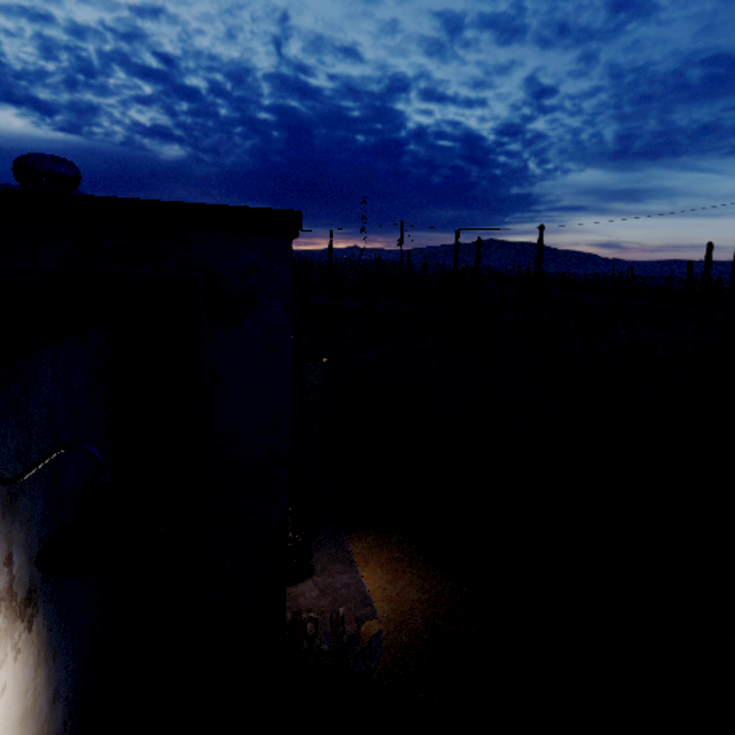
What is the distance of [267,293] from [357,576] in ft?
15.8

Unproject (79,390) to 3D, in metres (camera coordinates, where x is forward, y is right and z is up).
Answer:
(3.71, -2.02, -0.13)

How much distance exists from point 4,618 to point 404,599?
225 inches

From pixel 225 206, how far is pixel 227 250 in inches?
16.2

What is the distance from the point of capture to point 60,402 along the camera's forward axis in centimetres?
330

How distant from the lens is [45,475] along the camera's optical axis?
121 inches

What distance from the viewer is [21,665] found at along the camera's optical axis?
2.81m

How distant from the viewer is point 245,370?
5219mm

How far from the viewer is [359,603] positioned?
7295mm

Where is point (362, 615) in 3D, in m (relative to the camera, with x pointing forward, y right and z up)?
(7.07, -0.07, -3.21)

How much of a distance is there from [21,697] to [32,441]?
1.27m

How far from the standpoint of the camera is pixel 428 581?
25.8 ft

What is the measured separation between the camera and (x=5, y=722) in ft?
8.63

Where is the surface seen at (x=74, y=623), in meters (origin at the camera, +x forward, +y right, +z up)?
(3.75, -2.00, -1.71)

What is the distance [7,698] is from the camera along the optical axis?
8.66 ft

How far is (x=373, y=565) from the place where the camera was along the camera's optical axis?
8266 mm
